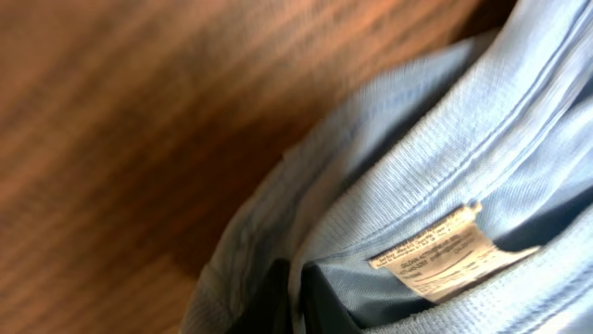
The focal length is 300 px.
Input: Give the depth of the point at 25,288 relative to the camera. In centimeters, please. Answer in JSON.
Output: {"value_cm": 10.5}
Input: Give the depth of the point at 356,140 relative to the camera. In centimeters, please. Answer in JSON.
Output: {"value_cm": 9.9}
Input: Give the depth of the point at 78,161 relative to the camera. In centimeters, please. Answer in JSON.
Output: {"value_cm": 9.7}
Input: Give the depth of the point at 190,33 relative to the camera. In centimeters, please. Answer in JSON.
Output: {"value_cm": 9.1}
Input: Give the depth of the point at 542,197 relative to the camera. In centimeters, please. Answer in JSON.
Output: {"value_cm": 10.6}
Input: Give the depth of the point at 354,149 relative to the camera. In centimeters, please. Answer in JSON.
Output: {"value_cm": 9.9}
